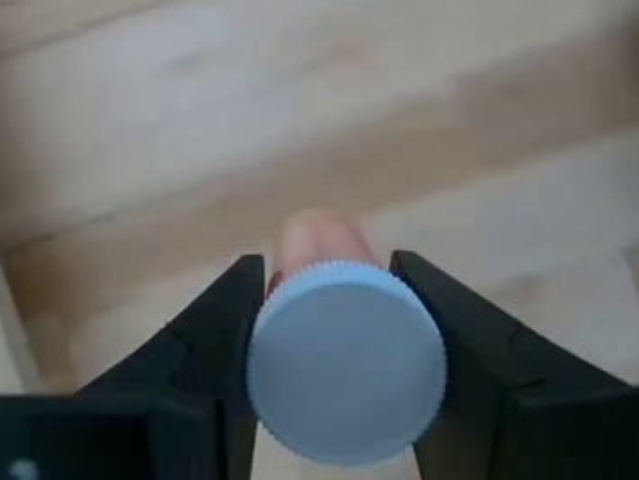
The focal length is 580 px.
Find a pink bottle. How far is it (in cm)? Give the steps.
Position in the image: (344, 360)
Endpoints: (319, 460), (375, 265)
Apparent span = √((375 − 319)² + (460 − 265)²) = 203 px
True span ≈ 2.7 cm
Depth = focal length × true span ÷ apparent span = 580 × 2.7 ÷ 203 = 7.7 cm
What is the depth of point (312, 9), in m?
0.244
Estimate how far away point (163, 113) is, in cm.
25.1
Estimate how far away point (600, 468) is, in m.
0.047
